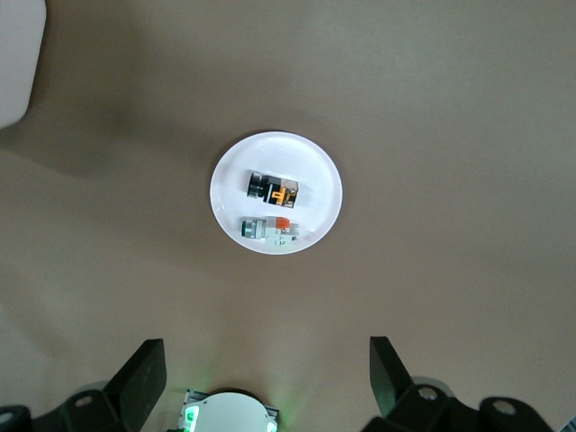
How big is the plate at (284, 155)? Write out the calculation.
Real span ~ 18.4 cm
Edge pixels: (210, 193), (341, 193)
Span in the image = 341 - 210 = 131 px
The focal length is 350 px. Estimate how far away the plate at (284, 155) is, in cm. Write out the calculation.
Distance = focal length * real span / span in the image = 350 * 18.4 / 131 = 49.2 cm
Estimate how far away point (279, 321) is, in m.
0.602
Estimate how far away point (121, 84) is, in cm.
44.1
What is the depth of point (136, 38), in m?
0.419
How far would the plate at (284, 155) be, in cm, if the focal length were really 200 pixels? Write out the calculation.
Distance = focal length * real span / span in the image = 200 * 18.4 / 131 = 28.1 cm
